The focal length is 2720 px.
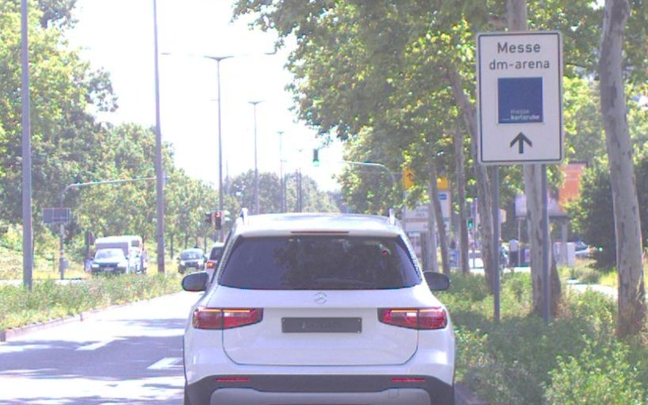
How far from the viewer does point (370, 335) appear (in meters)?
17.3

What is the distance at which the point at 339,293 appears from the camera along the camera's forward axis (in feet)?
56.8

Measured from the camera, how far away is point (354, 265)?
56.6ft

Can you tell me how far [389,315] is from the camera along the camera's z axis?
17.2 m

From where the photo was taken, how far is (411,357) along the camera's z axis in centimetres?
1731

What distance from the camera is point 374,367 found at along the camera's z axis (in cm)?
1730

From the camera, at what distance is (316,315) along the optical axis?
1735 centimetres

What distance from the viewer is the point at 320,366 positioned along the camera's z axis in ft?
56.8
